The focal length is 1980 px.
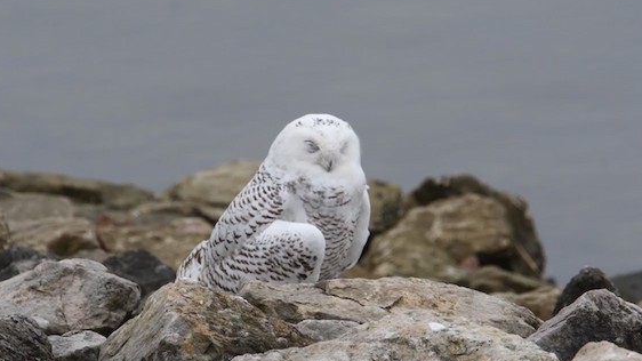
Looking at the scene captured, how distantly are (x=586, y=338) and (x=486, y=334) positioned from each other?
28.0 inches

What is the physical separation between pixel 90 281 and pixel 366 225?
80.8 inches

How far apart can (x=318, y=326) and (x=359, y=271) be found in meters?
13.6

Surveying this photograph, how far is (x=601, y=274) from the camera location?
13296mm

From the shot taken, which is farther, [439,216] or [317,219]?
[439,216]

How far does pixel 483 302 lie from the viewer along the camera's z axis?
1188 centimetres

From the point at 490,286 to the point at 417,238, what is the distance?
10.6 feet

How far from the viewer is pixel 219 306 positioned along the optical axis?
34.4 feet

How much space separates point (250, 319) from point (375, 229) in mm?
17212

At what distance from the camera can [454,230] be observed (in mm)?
26842

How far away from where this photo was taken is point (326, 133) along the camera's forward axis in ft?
42.0

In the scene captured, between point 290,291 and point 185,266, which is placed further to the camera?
point 185,266

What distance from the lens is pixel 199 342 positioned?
1008 cm

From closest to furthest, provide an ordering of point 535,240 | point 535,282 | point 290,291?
1. point 290,291
2. point 535,282
3. point 535,240

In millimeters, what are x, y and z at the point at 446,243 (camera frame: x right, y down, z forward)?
(1663, 843, 26325)

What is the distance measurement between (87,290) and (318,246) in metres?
1.54

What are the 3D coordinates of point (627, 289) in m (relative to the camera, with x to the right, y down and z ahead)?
(4.49, 1.60, 28.99)

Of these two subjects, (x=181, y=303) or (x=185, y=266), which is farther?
(x=185, y=266)

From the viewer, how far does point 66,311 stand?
12.1 metres

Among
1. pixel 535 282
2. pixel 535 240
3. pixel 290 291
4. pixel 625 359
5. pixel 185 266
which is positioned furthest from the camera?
pixel 535 240

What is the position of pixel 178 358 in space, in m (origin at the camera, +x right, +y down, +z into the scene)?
(-0.72, 0.90, 9.98)

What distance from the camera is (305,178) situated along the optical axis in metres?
12.8

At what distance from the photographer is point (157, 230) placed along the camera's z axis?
25137mm
